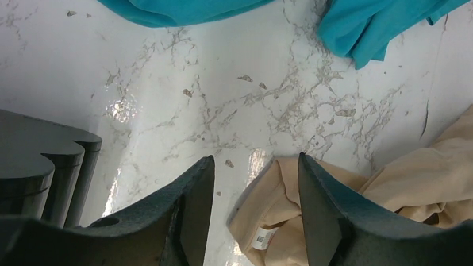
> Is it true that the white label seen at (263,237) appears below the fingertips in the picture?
yes
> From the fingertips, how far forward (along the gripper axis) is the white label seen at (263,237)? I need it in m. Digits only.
0.031
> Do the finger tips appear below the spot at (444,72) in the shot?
yes
